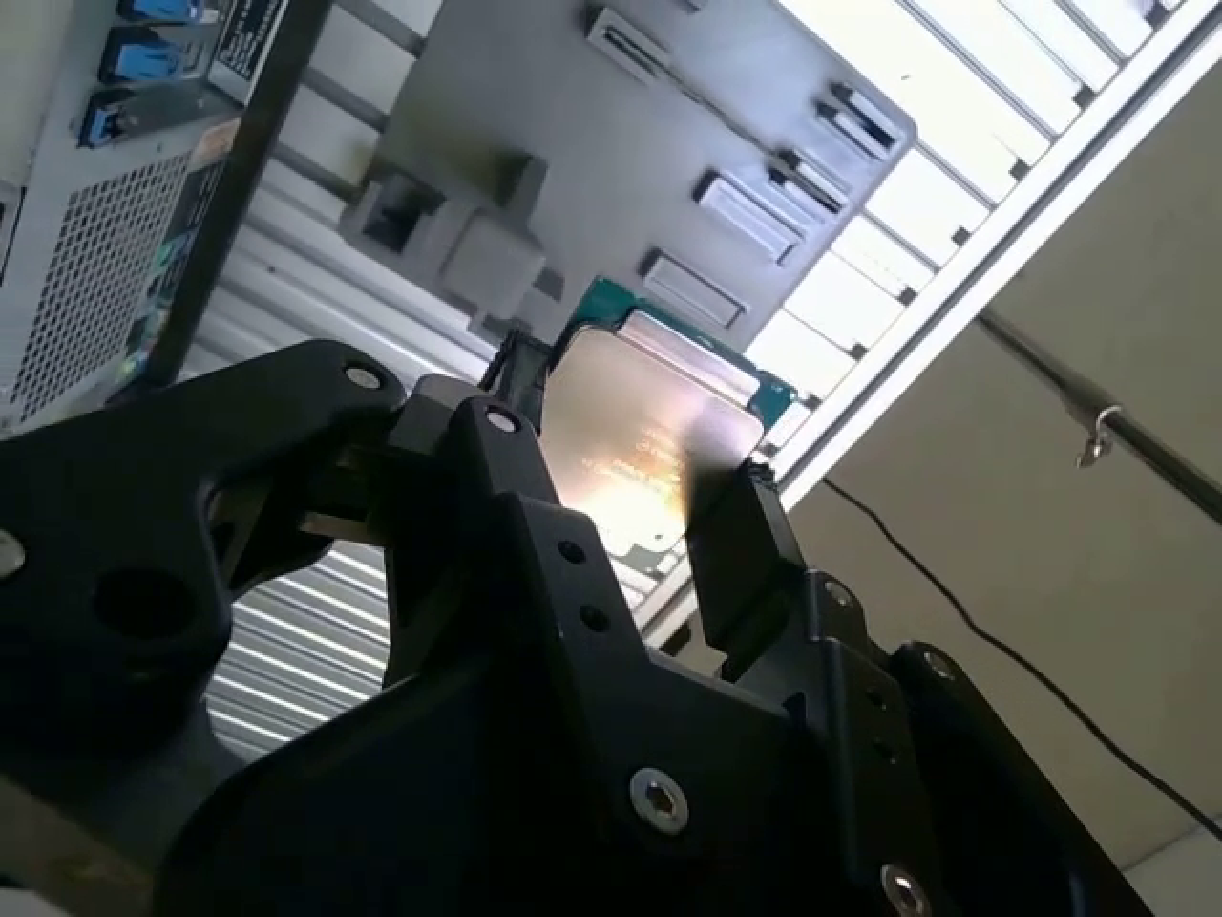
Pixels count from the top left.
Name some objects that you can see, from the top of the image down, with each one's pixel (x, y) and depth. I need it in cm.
- black metal rod: [294, 42], 33.0 cm
- gray metal computer case: [83, 228], 25.9 cm
- black metal rod: [1087, 402], 56.6 cm

